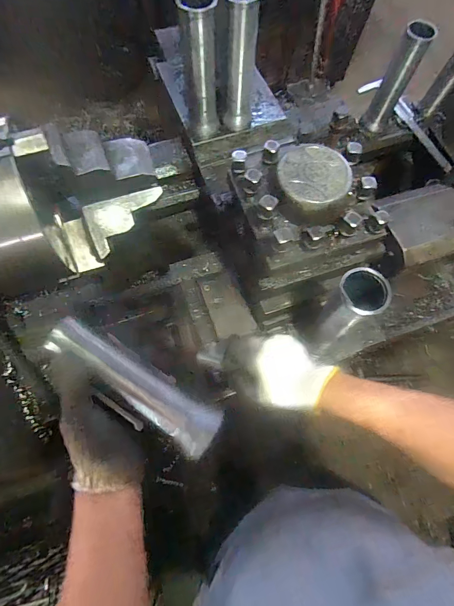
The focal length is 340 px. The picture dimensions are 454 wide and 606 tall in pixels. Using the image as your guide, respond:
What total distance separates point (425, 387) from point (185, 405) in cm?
141.4

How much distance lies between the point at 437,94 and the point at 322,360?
2.012ft

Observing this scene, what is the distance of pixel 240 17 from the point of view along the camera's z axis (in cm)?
45.3

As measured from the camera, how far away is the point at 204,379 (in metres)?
0.52

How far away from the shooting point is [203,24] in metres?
0.45

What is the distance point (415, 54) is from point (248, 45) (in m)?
0.31

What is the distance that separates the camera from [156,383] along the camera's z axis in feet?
1.15

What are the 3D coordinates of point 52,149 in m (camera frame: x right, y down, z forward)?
(-0.191, -0.169, 0.371)

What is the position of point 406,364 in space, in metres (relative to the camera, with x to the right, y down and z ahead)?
(0.779, 0.266, 1.462)

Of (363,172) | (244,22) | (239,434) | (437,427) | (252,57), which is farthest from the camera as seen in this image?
(239,434)

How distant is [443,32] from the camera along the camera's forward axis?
6.858ft

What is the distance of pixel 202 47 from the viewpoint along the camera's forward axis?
46.9cm

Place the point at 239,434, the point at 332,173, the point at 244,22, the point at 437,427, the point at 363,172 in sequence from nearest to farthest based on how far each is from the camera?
the point at 437,427, the point at 332,173, the point at 244,22, the point at 363,172, the point at 239,434

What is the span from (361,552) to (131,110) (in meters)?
1.50

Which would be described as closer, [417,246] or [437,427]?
[437,427]

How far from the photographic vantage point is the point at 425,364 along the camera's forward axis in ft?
4.71

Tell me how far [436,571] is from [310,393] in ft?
0.62

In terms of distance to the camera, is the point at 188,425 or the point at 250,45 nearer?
the point at 188,425

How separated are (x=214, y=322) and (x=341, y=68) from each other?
5.740ft

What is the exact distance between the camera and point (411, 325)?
542 mm

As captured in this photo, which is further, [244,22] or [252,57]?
[252,57]

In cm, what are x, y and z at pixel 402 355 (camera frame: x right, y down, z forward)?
(77.1, 23.1, 148.1)

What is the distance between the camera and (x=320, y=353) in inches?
19.89
